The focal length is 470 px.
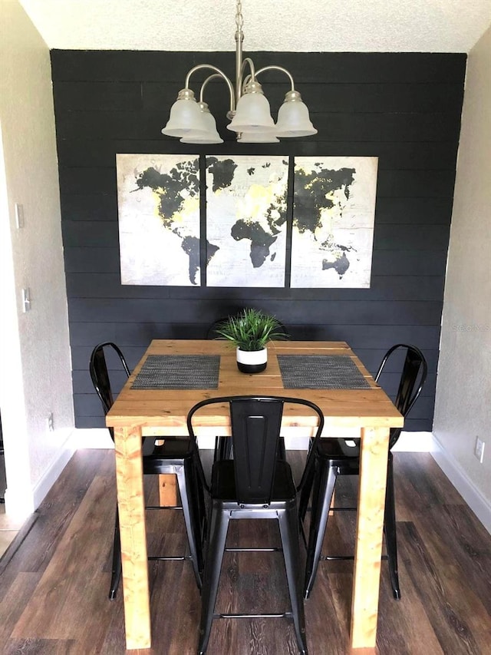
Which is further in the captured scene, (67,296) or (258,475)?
(67,296)

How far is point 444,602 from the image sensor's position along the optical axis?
1.87 metres

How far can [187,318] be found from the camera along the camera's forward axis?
2961 mm

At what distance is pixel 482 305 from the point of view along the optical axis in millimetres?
2449

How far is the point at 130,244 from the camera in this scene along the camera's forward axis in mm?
2869

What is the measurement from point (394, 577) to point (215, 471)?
0.86 m

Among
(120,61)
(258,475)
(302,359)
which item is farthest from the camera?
(120,61)

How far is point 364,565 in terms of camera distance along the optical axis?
1643 millimetres

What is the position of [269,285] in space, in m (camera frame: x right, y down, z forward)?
(0.15, -0.26, 2.92)

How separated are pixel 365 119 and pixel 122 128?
55.9 inches

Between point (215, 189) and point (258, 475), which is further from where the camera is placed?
point (215, 189)

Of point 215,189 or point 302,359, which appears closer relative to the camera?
point 302,359

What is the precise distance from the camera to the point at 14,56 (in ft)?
7.41

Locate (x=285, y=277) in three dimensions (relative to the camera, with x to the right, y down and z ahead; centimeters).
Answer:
(25, -31, 291)

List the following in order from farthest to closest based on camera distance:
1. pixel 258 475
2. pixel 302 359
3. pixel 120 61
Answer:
pixel 120 61, pixel 302 359, pixel 258 475

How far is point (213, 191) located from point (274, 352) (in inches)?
43.4

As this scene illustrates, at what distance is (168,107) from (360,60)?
3.70 feet

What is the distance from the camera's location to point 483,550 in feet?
7.15

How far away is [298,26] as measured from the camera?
248 cm

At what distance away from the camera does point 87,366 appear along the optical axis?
9.89ft

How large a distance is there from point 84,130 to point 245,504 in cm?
230

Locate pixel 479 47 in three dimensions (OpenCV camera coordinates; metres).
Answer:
(1.26, -1.51, 2.53)

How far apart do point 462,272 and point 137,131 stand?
205cm
